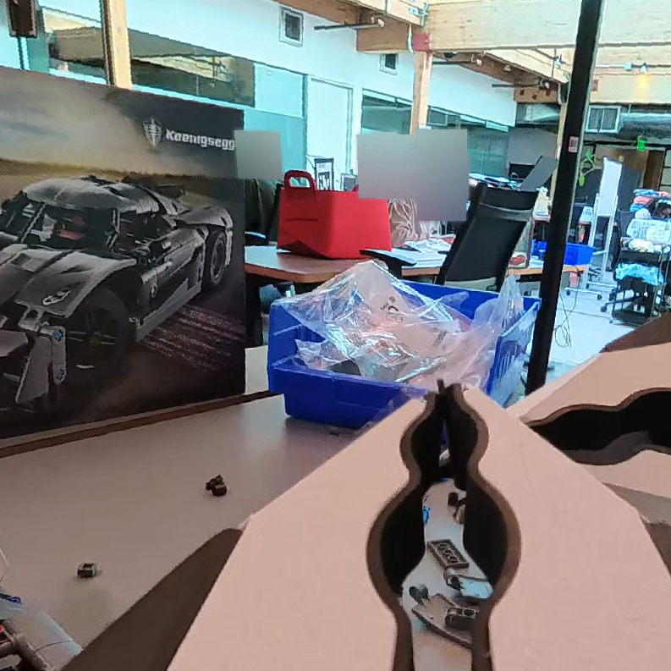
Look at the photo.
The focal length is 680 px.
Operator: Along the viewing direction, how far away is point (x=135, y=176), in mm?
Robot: 614
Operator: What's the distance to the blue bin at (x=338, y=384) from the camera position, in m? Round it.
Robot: 0.61
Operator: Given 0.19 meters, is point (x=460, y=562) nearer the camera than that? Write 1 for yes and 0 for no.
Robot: 0
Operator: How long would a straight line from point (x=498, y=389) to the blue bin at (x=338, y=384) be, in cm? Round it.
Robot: 15
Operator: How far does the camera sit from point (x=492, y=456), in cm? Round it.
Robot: 11
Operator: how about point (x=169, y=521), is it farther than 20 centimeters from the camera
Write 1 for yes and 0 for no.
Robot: 1
